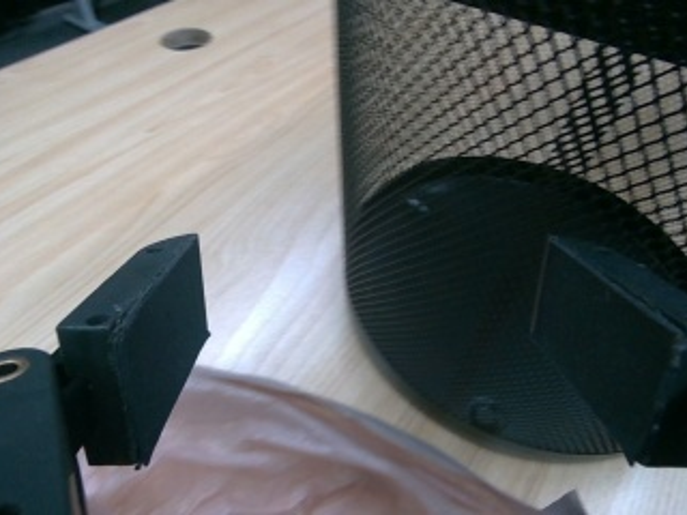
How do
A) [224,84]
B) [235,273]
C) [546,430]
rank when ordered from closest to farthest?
[546,430] < [235,273] < [224,84]

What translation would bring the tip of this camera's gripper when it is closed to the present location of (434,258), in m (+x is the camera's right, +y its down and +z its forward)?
(0.024, -0.007, 0.047)

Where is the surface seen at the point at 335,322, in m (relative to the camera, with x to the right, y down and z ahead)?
(-0.004, 0.034, 0.245)

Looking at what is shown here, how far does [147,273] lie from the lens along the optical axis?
8.2cm

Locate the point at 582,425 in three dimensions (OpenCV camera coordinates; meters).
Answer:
(0.091, 0.064, 0.178)

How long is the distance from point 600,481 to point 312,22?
18.31 inches

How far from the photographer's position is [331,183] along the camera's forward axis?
318mm

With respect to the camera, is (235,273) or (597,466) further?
(235,273)

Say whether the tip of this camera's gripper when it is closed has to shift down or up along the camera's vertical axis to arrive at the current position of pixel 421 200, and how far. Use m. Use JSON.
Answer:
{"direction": "up", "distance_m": 0.026}

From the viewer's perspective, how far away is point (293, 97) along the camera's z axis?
0.389 metres

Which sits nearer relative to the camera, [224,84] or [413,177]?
[413,177]

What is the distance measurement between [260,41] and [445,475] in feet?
1.362

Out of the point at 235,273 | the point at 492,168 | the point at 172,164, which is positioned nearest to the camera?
the point at 492,168

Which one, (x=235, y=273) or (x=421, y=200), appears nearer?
(x=421, y=200)

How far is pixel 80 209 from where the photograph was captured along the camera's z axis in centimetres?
29.6

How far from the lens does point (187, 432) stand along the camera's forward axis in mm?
206

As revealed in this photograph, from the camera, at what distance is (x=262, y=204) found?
302 mm

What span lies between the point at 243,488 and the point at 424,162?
0.491 feet

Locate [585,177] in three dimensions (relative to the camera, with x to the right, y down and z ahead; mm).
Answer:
(63, -21, 122)

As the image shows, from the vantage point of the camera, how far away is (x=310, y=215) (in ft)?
0.972

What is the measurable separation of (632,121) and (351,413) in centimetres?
15.9

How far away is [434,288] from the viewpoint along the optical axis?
168 millimetres

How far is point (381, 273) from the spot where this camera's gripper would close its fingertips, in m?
0.075

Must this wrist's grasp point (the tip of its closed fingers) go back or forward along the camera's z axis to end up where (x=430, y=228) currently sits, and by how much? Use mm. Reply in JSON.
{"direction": "forward", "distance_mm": 42}

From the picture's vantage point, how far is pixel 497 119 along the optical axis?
0.127 meters

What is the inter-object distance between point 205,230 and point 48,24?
6.941ft
